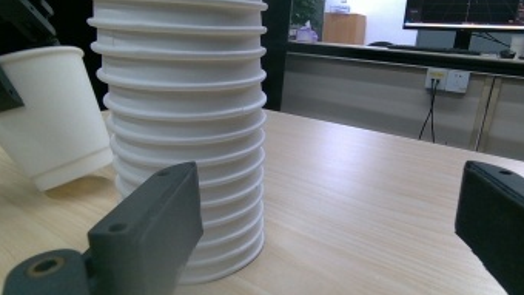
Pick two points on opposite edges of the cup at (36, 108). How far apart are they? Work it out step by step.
True size ≈ 9.9 cm
Edge pixels: (19, 52), (60, 185)
Size in the image = √((60 - 19)² + (185 - 52)²) = 139 px
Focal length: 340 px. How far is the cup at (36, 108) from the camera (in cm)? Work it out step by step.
Depth = focal length × true size / size in the image = 340 × 9.9 / 139 = 24.2 cm
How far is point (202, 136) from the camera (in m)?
0.161
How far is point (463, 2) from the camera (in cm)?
161.2
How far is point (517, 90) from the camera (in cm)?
132.1
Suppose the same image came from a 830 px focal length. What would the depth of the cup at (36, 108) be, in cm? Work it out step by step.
Depth = focal length × true size / size in the image = 830 × 9.9 / 139 = 59.1 cm
